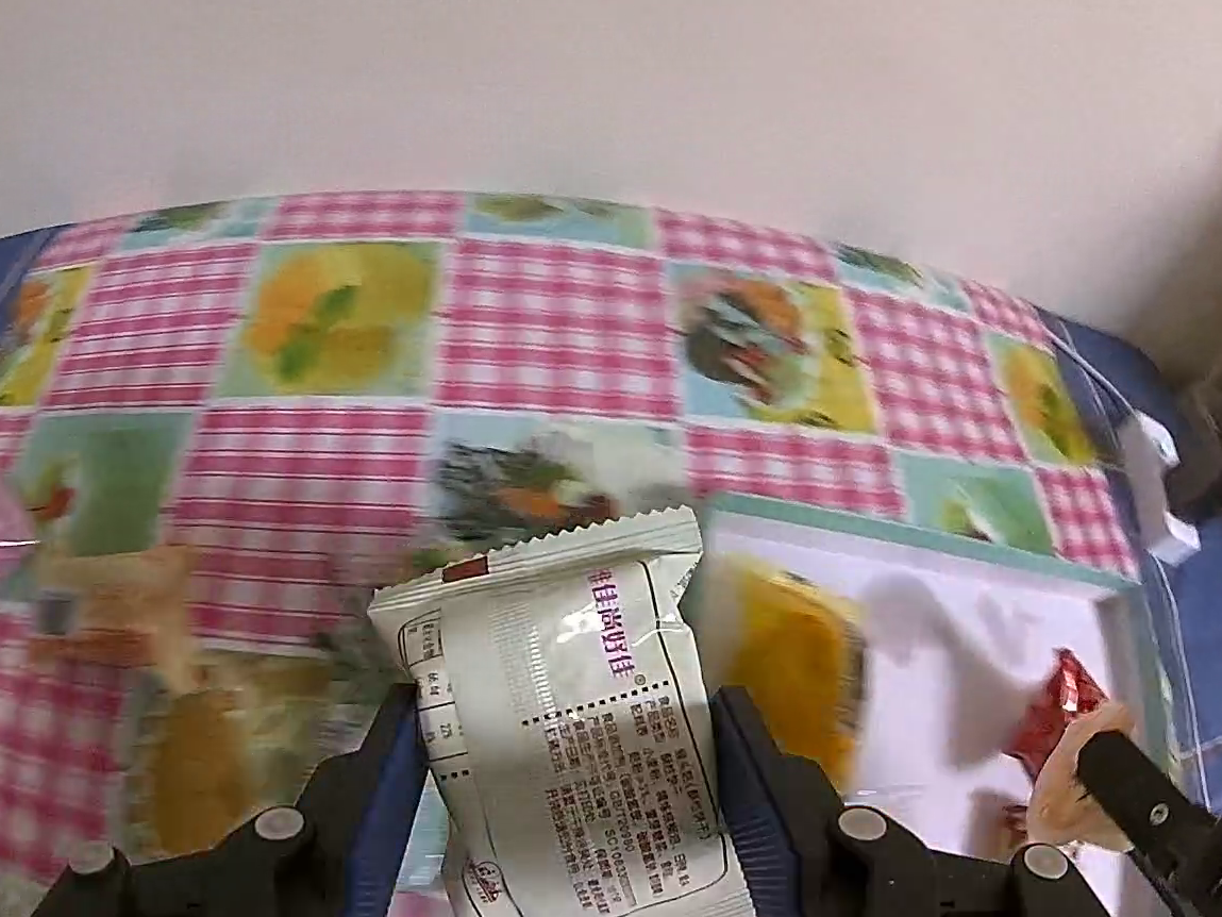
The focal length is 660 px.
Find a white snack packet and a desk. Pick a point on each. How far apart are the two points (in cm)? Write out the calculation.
White snack packet: at (572, 750), depth ≈ 10.5 cm
Desk: at (354, 314), depth ≈ 33.3 cm
Gap in the image plane ≈ 19.5 cm
Depth gap = 33.3 − 10.5 = 22.8 cm
Distance = √(gap in the image plane² + depth gap²) = √(19.5² + 22.8²) = 30.0 cm
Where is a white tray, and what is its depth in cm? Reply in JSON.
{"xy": [971, 612], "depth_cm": 29.1}
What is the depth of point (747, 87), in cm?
31.9
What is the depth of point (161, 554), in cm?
22.6
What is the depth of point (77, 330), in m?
0.318
